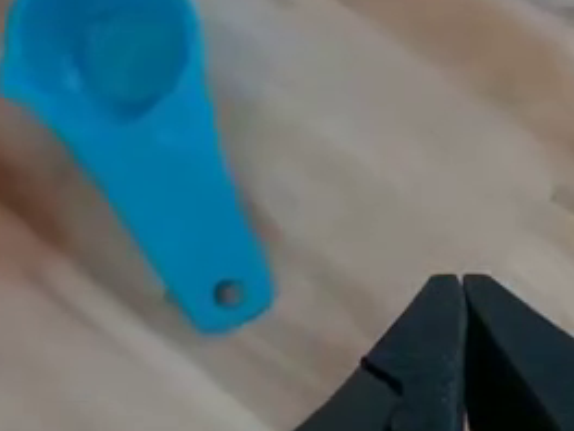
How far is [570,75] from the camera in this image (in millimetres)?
239

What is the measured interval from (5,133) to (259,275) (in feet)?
0.36

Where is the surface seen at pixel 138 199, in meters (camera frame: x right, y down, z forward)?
(-0.046, -0.006, 0.236)

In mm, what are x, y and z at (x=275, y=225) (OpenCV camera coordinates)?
(-3, 3, 249)

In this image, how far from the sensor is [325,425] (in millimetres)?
63

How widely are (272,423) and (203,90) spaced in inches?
4.36

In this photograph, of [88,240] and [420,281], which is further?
[88,240]

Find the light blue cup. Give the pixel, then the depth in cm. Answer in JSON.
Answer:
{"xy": [127, 94], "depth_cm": 25.1}

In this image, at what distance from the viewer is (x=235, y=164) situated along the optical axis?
10.03 inches

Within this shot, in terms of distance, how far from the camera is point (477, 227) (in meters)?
0.24

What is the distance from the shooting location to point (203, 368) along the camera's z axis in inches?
9.64

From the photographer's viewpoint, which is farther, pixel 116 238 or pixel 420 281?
pixel 116 238

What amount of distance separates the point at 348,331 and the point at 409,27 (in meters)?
0.11

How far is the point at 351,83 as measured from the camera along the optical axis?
0.828 ft

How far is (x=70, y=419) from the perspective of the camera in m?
0.25

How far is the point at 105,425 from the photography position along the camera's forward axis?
24.7cm

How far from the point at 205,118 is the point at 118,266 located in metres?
0.06
